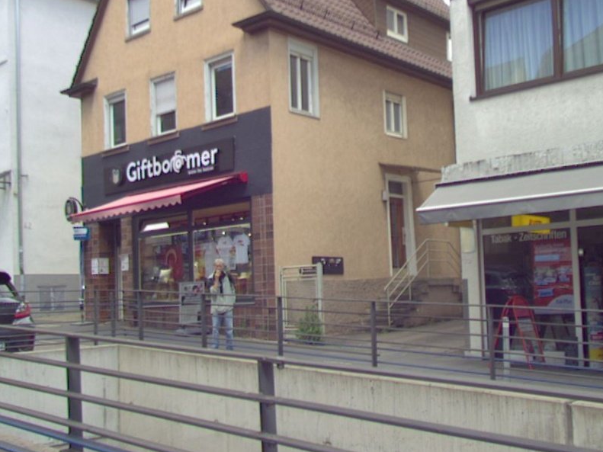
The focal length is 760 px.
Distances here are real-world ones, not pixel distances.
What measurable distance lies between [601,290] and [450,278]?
9.07 metres

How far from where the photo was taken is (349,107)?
60.2 ft

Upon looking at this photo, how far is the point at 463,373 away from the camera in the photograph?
1128 centimetres

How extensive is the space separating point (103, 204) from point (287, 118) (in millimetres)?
6352

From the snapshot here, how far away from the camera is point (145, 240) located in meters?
19.4

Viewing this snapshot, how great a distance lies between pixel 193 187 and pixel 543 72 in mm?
8085

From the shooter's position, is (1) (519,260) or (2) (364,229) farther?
(2) (364,229)

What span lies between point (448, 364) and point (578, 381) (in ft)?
7.71

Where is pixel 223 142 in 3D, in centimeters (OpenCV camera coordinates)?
(-174, -180, 1696)

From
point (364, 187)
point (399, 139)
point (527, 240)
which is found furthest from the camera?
point (399, 139)

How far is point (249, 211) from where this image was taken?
18560 mm

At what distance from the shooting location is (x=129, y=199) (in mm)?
18776

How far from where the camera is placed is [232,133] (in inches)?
669

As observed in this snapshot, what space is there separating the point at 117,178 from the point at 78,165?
633cm

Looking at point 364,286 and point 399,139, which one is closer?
point 364,286

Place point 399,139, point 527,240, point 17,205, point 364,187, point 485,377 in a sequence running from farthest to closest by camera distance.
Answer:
point 17,205 > point 399,139 > point 364,187 > point 527,240 > point 485,377

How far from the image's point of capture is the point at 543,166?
36.7ft

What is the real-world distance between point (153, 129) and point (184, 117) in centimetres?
125

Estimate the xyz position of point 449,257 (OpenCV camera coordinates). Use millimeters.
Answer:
(4107, 852, 21167)

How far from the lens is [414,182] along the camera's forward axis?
66.2 feet

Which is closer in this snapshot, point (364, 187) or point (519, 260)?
point (519, 260)

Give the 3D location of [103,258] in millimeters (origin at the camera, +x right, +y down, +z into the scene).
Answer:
(-5350, 834, 20422)

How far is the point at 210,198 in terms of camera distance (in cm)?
1728
